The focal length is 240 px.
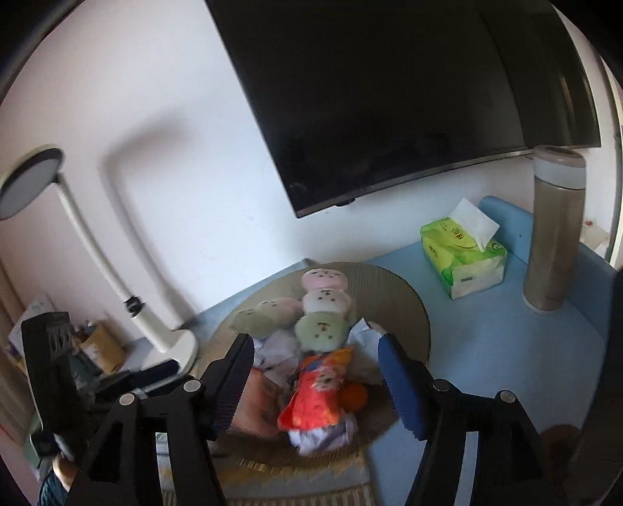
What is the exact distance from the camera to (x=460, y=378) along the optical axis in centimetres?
20.7

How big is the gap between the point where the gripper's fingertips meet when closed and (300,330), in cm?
11.0

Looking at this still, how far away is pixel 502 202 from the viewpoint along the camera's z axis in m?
0.317

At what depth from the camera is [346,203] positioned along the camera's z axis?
28.9 centimetres

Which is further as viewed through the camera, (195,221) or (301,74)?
(195,221)

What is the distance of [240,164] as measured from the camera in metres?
0.334

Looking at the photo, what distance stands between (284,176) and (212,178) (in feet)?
0.506

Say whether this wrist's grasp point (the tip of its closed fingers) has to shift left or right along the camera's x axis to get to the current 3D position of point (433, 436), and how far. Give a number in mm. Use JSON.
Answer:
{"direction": "right", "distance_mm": 32}

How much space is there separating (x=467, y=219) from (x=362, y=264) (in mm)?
170

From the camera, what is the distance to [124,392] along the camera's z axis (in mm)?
162

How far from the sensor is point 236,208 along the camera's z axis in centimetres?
37.2

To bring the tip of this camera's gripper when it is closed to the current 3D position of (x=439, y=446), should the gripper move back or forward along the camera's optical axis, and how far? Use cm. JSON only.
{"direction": "back", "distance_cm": 8.5}

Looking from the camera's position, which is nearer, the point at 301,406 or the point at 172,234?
the point at 301,406

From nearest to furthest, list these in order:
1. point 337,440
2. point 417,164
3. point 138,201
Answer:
point 337,440 < point 417,164 < point 138,201

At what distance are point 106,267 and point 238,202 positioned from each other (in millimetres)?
275

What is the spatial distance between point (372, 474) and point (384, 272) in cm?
22.6

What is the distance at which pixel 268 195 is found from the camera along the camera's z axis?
0.368 meters

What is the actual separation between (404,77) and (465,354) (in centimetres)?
34.3

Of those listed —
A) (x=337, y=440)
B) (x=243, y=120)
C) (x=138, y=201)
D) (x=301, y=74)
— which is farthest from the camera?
(x=138, y=201)

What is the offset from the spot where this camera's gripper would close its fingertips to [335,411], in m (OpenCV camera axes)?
(0.015, 0.066, 0.029)

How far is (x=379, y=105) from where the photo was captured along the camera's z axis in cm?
22.6

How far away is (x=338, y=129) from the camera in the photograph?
9.46 inches

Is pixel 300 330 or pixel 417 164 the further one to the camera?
pixel 417 164

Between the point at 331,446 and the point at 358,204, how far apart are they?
0.353m

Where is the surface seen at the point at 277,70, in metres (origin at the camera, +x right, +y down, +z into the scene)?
(-0.040, -0.229, 0.195)

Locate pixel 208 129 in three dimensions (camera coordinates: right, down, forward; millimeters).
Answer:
(-163, -225, 296)

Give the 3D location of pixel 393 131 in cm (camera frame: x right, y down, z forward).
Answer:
(9.7, -17.4, 24.4)
